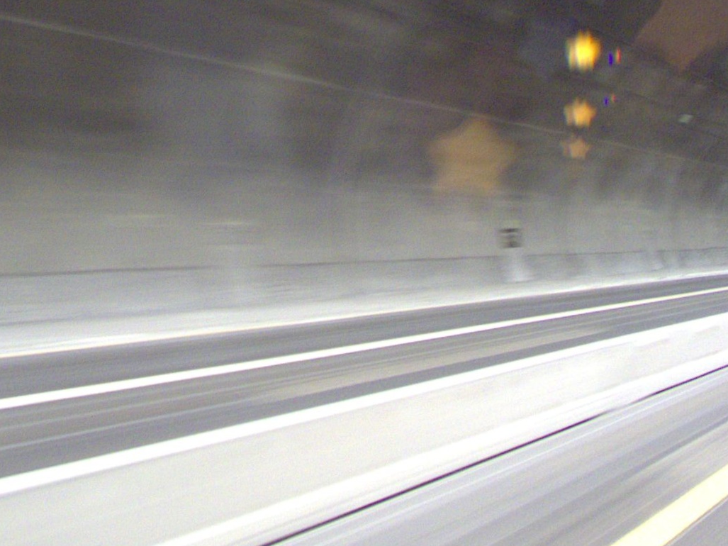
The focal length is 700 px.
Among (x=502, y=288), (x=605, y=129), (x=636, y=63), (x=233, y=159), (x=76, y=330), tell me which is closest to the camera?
(x=76, y=330)

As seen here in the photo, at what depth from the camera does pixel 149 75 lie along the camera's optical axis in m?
10.4

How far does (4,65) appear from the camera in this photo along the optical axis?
28.6 feet

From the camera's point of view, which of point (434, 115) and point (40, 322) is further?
point (434, 115)

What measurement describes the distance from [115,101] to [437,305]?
7.35 m

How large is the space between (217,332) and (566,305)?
766 cm

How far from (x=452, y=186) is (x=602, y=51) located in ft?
16.9

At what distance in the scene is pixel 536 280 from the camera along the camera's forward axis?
65.2 feet

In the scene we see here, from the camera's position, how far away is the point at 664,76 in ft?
72.6

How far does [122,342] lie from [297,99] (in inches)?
235

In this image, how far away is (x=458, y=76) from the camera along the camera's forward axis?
15.7 meters

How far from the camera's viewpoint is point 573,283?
1967 centimetres

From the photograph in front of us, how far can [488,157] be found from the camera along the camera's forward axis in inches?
730

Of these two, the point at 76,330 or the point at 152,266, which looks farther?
the point at 152,266

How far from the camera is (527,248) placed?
20.6m

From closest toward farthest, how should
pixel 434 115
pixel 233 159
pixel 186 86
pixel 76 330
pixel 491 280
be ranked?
pixel 76 330
pixel 186 86
pixel 233 159
pixel 434 115
pixel 491 280

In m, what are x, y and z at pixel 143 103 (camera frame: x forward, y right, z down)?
(10.57, -3.46, -2.56)

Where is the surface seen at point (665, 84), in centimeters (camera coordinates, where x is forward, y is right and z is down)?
(2255, 879, -545)

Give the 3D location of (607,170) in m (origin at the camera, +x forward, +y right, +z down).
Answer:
(23.96, 7.58, -3.18)

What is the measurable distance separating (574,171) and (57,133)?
16.6 metres

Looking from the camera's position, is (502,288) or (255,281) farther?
(502,288)

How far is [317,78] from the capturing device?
13.0 meters

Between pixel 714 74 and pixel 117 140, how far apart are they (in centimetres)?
2024
